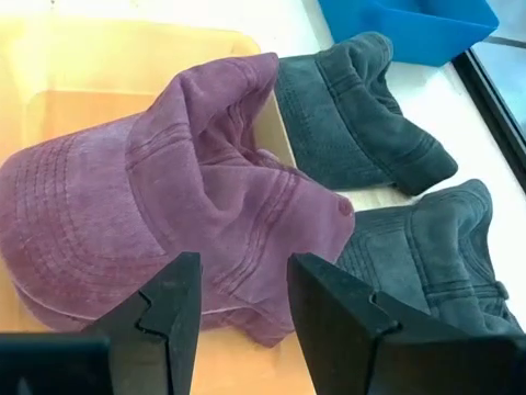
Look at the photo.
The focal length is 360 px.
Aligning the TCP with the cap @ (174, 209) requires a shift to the left.
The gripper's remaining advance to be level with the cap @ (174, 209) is 2.9 in.
